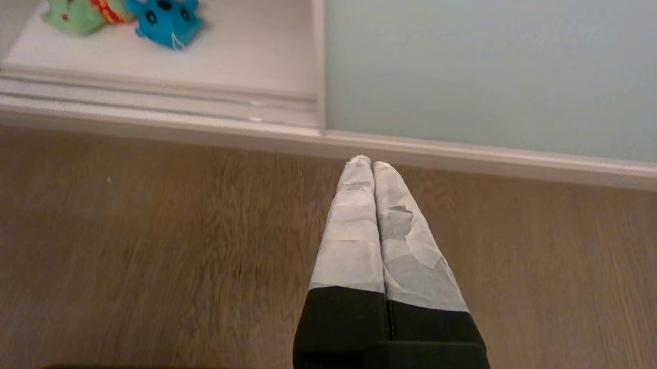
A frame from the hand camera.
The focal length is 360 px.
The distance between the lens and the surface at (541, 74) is 51.3cm.
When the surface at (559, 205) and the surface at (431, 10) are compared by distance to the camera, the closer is the surface at (431, 10).
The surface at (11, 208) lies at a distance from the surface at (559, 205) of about 112.9cm.
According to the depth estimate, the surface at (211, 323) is 63.1cm from the camera.
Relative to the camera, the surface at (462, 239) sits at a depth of 70.9cm.
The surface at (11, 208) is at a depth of 71.1cm.
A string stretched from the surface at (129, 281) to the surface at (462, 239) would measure 64.7cm.
